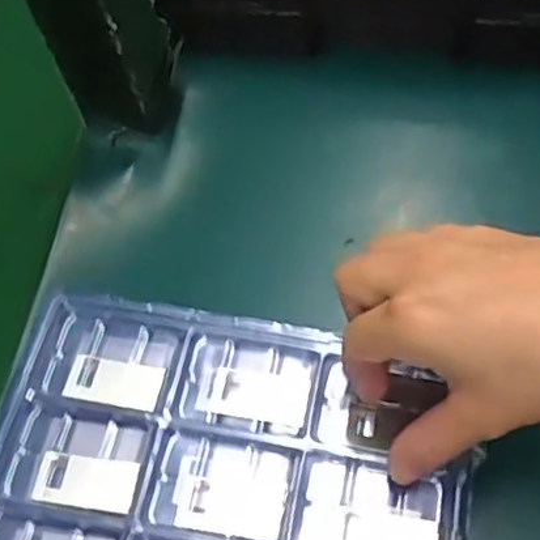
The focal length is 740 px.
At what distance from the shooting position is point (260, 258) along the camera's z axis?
415 millimetres

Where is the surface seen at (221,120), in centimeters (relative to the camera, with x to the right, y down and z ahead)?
(-2.9, -9.1, 45.6)

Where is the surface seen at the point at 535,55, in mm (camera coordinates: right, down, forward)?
(162, -131, 448)

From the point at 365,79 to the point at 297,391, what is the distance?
0.21 meters

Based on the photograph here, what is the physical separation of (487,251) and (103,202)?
0.762 ft

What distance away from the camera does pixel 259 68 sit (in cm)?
46.7

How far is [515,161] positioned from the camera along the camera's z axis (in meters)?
0.46

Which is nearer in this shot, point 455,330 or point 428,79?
point 455,330

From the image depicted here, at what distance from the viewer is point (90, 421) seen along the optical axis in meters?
0.34

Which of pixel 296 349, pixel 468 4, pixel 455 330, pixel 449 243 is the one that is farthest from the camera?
pixel 468 4

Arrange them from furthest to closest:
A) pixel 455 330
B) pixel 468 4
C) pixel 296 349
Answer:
pixel 468 4
pixel 296 349
pixel 455 330

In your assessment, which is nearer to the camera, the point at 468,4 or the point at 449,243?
the point at 449,243

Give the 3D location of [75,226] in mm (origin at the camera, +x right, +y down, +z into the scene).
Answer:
(-108, -24, 418)

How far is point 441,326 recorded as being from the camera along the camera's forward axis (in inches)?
10.36

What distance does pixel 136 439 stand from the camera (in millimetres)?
335

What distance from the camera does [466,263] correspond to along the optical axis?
27.5cm

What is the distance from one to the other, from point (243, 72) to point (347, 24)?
0.07 metres

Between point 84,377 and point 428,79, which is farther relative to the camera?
point 428,79

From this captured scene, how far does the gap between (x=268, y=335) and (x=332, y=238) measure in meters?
0.09

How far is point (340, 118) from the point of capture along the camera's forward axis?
45.5 centimetres

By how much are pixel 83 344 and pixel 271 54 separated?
0.22 metres

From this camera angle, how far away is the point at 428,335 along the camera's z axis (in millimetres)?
266

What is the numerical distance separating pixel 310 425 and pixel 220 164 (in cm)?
17.8
